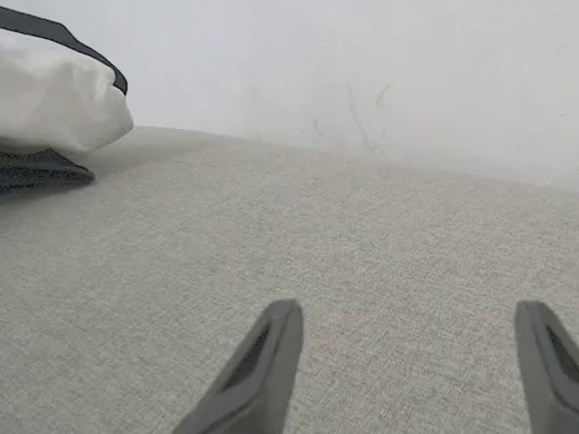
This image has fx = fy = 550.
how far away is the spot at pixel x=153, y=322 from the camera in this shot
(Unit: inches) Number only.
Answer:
9.4
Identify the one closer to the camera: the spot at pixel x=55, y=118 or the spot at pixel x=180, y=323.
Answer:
spot at pixel x=180, y=323
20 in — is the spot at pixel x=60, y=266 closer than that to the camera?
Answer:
Yes.
